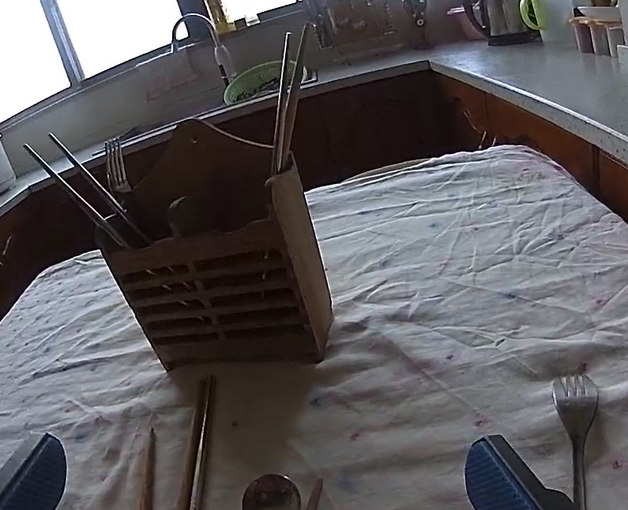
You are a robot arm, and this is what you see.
Is the spot at (264, 127) nearer to the point the photo was taken from than the spot at (28, 5)? True or false? true
Give the pixel coordinates of the kettle. (486, 4)
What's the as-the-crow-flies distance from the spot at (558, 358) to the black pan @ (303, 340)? I can't find the black pan in this picture.
Locate a cloth-covered table with one point. (490, 292)
What's the camera's distance to the spot at (266, 399)? approx. 33.1 cm
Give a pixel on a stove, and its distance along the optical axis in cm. I'd need a view that shows the stove, and this one doesn't.
What distance is the fork @ (577, 418) from the camera at? approx. 23.0 cm
